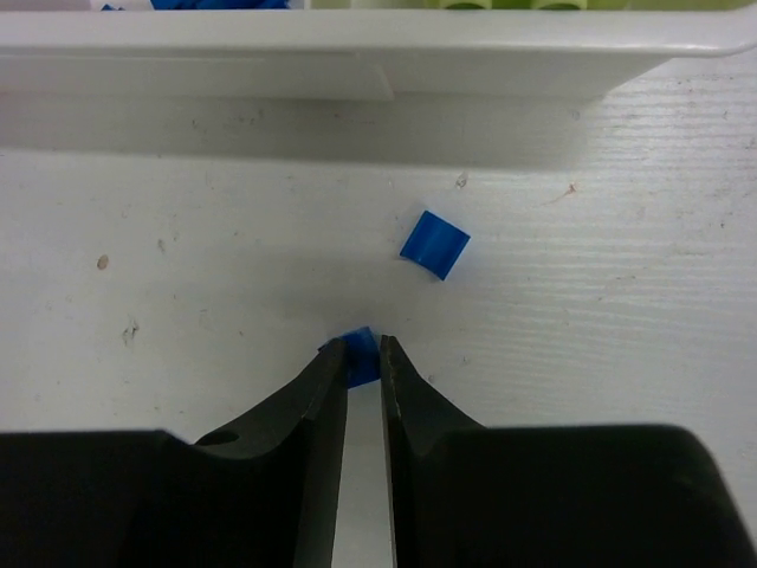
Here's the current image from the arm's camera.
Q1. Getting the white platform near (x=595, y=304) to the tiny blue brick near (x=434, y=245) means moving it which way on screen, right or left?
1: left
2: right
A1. 1: left

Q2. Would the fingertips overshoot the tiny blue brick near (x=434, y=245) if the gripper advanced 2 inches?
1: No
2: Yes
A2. 2: Yes

